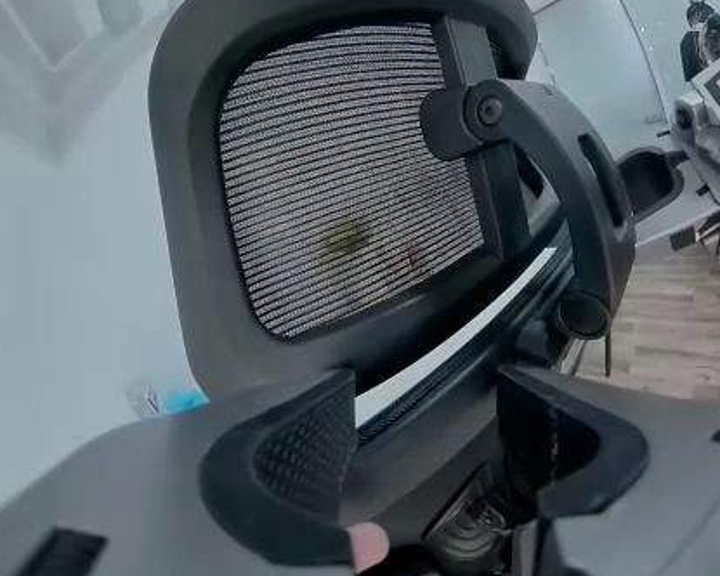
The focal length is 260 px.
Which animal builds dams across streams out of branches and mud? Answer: Beavers build dams out of branches and mud.
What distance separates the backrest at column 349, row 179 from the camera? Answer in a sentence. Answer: I'd estimate 9.7cm.
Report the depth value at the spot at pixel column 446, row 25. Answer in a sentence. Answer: It's about 7.6cm away.
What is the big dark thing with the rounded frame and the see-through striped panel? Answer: It looks like the back of an office chair.
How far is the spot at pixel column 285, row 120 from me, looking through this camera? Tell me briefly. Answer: Estimated at 8.9cm.
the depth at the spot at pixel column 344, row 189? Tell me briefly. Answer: Maybe 9.8cm.
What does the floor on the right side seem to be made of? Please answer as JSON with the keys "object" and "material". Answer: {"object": "floor", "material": "wood or wood-look planks"}
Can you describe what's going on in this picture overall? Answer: A gripper with two dark, textured jaws is held close to a black and grey office chair in a bright room with pale walls. A fingertip shows near the bottom edge, and more furniture and equipment can be seen off to the right.
